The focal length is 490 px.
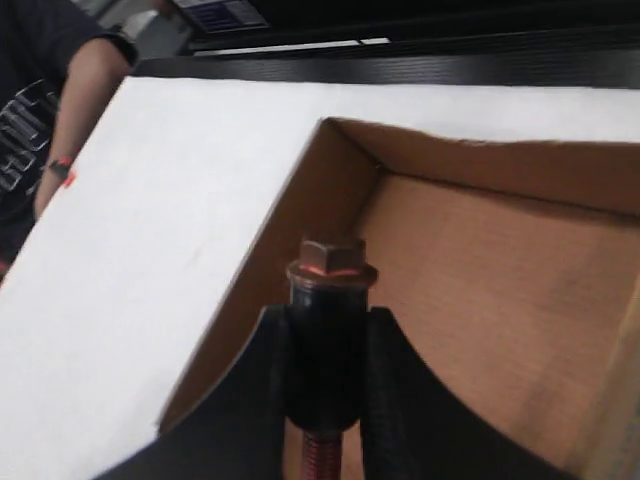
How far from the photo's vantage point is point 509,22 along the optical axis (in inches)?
10.72

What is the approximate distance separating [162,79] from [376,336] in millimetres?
478

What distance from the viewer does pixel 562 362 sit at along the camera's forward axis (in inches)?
6.70

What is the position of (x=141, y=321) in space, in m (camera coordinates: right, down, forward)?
(-0.123, 0.069, 0.331)

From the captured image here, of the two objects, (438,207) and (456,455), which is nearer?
(456,455)

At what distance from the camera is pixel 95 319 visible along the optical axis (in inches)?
14.40

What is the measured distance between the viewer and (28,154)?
87.3 centimetres

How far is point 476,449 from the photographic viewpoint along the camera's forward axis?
6.7cm

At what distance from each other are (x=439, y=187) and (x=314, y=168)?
0.199 ft

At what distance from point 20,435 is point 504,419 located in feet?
1.121

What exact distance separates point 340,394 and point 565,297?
0.363 feet

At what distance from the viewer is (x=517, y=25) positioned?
26.8cm

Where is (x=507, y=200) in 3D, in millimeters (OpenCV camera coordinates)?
(78, -8, 212)

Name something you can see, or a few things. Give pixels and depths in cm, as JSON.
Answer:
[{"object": "copper bolt", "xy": [328, 262], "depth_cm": 10.2}]

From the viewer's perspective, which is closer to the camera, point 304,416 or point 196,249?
point 304,416

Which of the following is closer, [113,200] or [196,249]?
[196,249]

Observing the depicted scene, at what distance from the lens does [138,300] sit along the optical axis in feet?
1.133

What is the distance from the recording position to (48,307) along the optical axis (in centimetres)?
41.9
